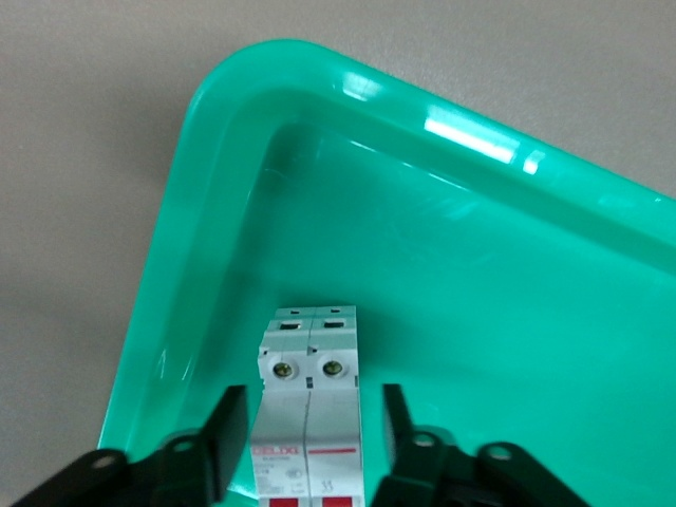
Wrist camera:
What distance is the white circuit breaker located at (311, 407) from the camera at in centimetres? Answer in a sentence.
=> The distance between the lens and the white circuit breaker located at (311, 407) is 13.7 centimeters.
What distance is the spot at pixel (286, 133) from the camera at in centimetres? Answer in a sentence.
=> The distance between the lens and the spot at pixel (286, 133) is 16.1 centimeters.
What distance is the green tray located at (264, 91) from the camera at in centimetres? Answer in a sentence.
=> The distance between the lens and the green tray located at (264, 91) is 13.6 centimeters.
